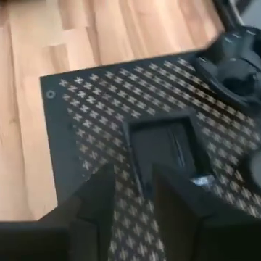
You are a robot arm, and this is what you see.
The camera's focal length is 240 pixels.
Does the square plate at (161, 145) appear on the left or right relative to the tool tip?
Right.

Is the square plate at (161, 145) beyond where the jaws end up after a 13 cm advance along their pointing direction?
No.

